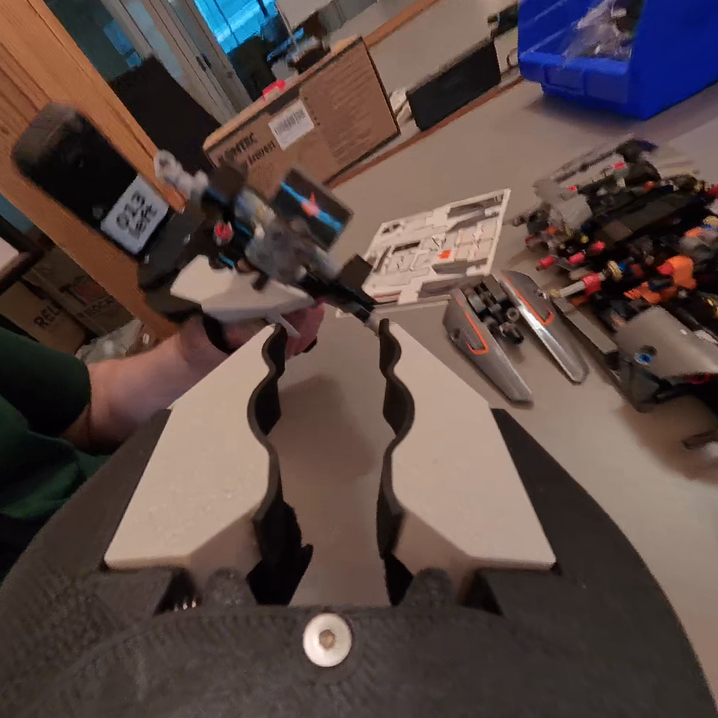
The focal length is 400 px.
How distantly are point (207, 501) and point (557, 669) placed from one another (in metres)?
0.056

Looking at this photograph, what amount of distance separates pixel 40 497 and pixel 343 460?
0.709 ft

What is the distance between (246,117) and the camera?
23.40 inches

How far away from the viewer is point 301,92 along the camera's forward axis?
0.593m

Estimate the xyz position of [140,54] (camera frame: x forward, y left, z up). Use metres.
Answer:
(3.476, 1.970, 2.714)

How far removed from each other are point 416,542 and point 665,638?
3.5cm

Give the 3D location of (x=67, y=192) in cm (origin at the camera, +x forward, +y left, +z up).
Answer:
(20.5, 15.7, 8.9)

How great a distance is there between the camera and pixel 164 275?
22.9 cm

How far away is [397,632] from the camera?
0.050 metres

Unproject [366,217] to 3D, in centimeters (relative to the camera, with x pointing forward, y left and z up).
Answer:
(53.6, -0.7, 18.7)

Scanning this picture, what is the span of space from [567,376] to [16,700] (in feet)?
0.880

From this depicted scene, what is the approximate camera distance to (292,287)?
16.8cm

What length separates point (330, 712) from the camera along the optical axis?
0.043 m

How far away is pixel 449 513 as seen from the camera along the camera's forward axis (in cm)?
7.0

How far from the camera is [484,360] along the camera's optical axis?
0.275 metres

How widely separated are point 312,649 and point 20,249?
30.74 inches

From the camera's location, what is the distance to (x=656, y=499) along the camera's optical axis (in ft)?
0.628

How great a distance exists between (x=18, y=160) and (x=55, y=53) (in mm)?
531
